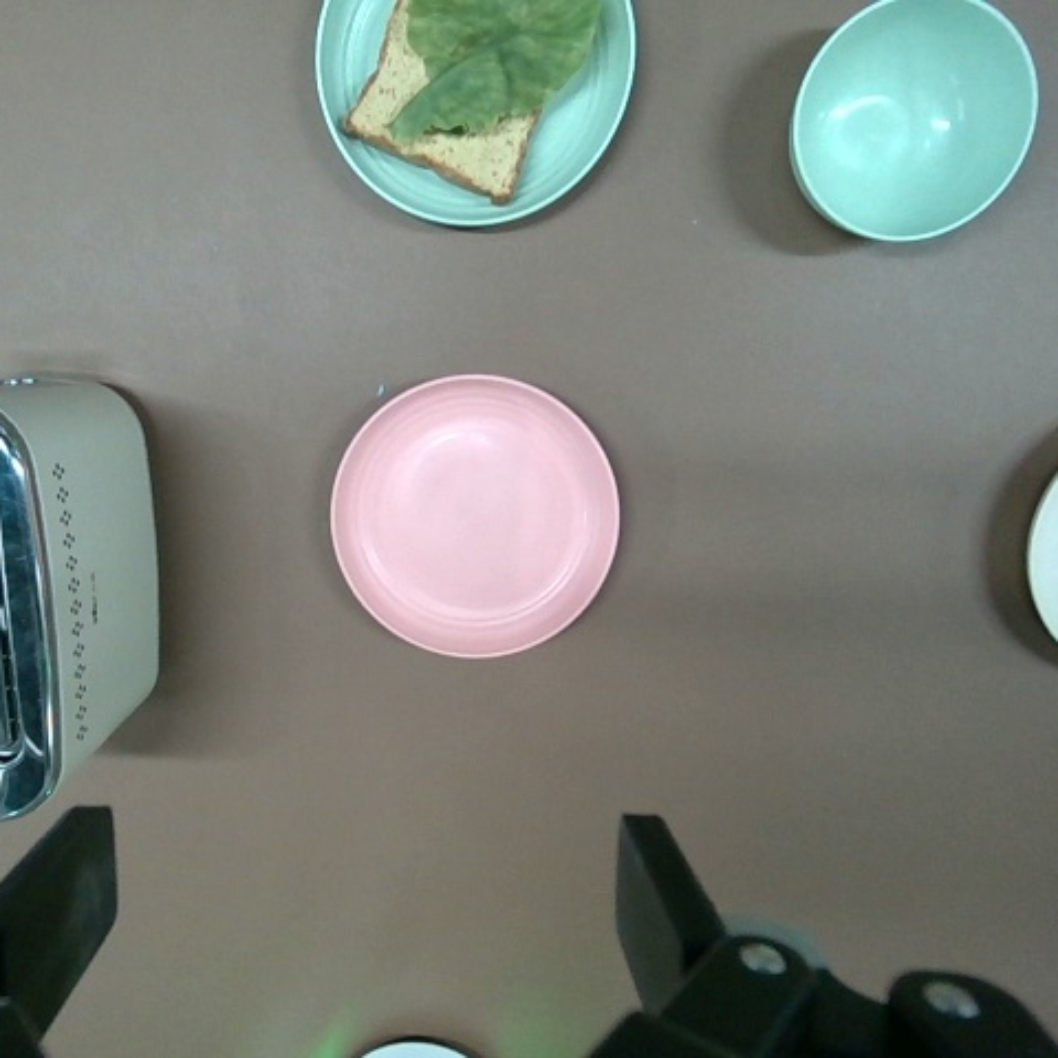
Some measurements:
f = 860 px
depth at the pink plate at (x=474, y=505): 61 cm.
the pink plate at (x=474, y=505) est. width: 20 cm.
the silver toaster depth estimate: 45 cm.
